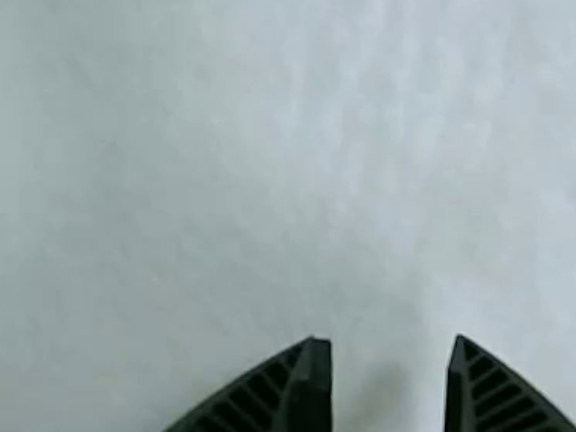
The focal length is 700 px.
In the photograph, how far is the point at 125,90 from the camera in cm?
16.6

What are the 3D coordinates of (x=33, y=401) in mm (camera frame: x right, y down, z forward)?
(-57, 42, 163)

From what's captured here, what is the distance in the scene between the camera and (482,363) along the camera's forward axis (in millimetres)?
116

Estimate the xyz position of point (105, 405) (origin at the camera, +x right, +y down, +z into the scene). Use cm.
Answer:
(-4.0, 4.2, 15.8)

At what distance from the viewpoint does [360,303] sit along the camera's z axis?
5.68 inches

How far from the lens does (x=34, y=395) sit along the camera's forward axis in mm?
163

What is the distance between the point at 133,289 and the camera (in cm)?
16.0

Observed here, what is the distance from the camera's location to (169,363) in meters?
0.155

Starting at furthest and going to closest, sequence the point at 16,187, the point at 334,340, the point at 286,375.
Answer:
the point at 16,187 → the point at 334,340 → the point at 286,375

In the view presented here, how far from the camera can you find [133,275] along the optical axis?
16.0 cm

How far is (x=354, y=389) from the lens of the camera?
142 millimetres

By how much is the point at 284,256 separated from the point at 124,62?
5.9 cm

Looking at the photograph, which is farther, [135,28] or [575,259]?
[135,28]

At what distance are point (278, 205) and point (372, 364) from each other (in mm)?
40

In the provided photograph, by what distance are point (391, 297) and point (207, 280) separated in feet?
0.134

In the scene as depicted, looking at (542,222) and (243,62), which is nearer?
(542,222)

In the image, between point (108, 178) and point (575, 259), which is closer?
point (575, 259)

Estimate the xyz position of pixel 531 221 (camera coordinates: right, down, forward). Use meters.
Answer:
(0.049, 0.001, 0.137)

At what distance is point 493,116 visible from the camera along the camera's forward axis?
0.465 feet

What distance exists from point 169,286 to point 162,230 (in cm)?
1.3

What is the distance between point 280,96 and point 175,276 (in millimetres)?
46

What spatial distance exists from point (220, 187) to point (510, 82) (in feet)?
0.216

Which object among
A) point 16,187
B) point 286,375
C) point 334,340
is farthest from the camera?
point 16,187
